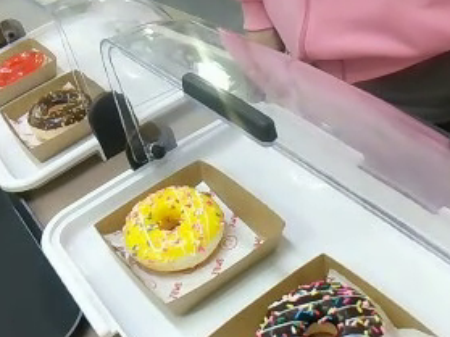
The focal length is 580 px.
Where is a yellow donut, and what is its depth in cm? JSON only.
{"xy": [175, 226], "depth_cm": 53.6}
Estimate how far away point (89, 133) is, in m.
0.712
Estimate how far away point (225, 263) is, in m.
0.517
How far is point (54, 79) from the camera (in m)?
0.803
